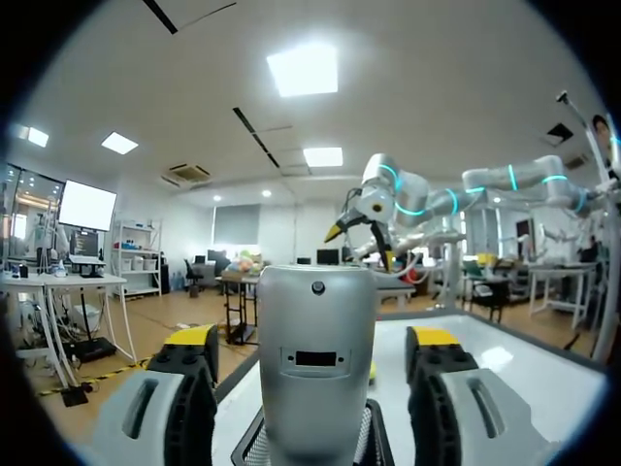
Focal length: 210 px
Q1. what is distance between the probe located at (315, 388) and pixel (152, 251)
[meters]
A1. Straight line: 4.9 m.

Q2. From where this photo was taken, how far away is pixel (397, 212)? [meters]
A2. 0.6 m or so.

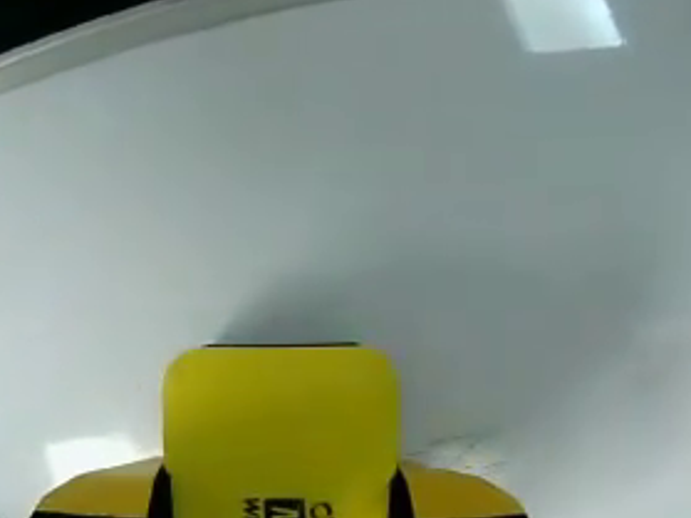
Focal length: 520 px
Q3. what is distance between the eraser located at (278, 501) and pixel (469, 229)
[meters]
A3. Straight line: 0.1 m.

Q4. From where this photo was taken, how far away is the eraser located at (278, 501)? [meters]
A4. 0.1 m or so.

